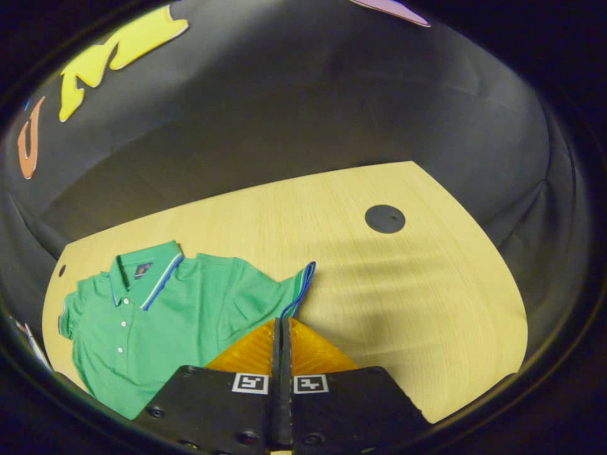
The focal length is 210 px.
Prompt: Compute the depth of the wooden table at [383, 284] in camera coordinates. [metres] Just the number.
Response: 0.198

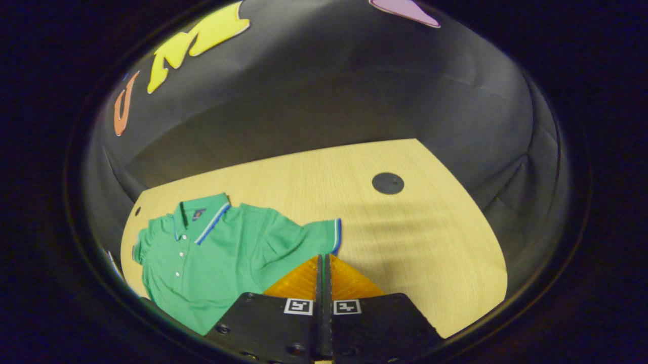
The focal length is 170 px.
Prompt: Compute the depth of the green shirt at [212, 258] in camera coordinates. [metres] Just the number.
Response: 0.184

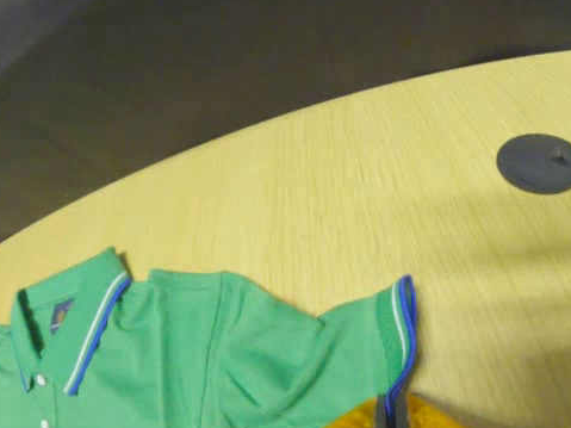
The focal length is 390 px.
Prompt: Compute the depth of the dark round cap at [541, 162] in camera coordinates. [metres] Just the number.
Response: 0.192

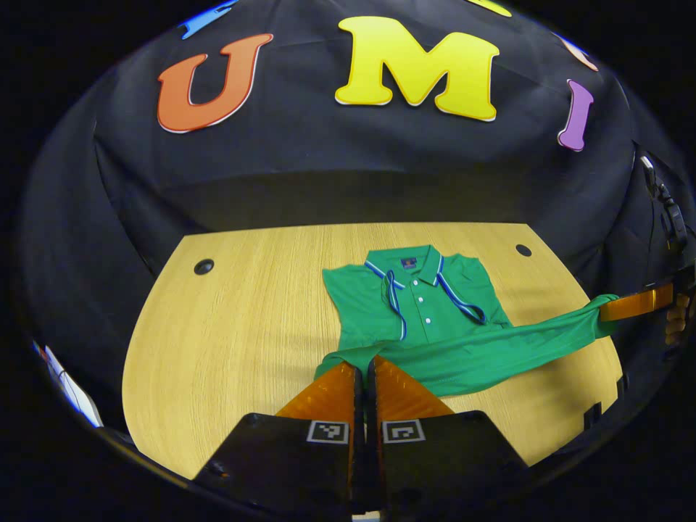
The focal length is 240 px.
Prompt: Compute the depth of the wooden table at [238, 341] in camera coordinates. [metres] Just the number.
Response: 0.336

